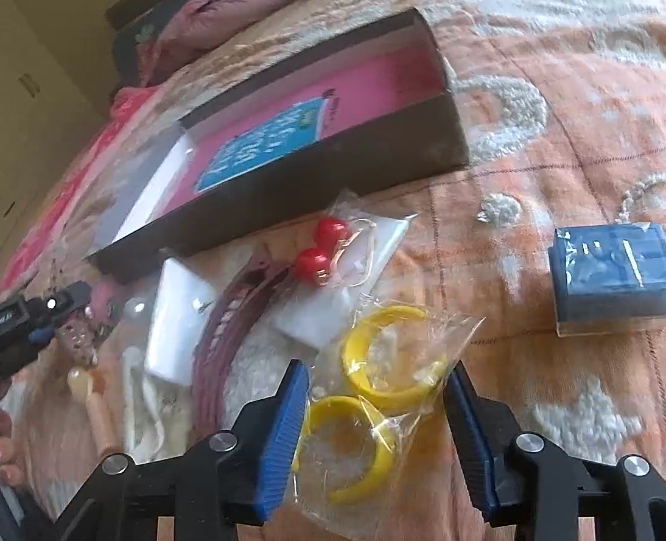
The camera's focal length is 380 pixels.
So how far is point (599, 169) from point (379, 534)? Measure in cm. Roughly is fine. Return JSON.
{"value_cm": 18}

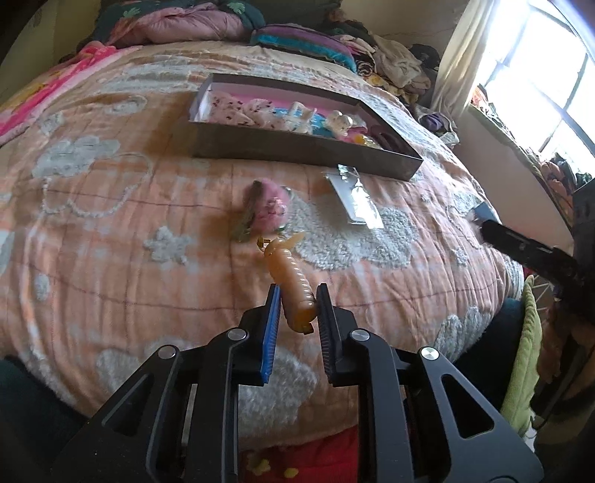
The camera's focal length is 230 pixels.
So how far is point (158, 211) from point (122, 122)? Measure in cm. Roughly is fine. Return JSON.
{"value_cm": 19}

